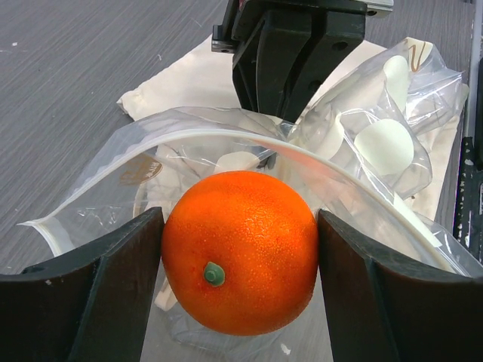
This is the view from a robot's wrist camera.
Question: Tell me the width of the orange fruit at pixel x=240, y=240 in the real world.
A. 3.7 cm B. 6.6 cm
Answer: B

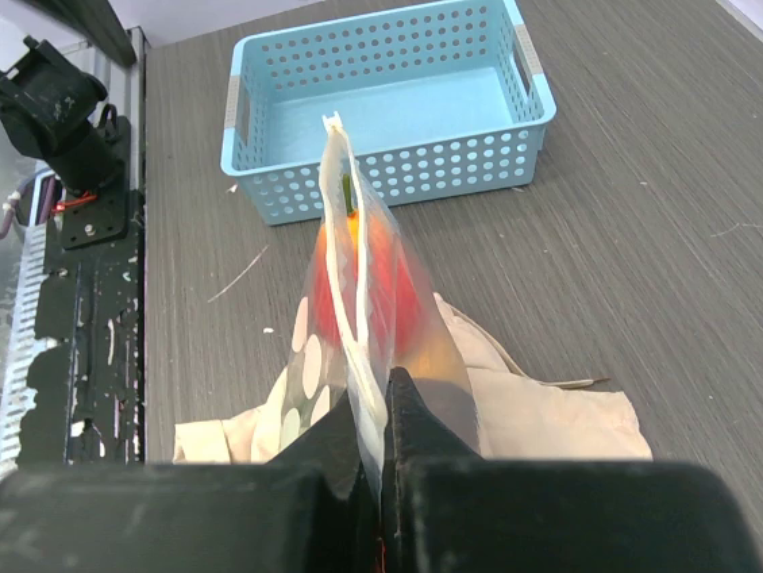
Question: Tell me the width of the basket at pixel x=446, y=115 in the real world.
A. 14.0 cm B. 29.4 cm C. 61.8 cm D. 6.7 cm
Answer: B

